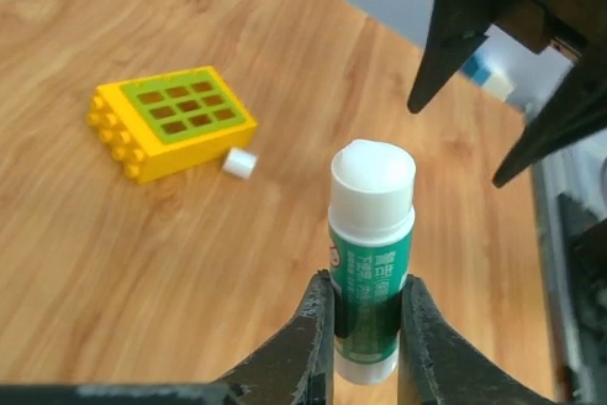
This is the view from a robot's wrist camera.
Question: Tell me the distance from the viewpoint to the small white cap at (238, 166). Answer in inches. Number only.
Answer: 15.9

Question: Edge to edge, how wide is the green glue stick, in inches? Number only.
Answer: 0.7

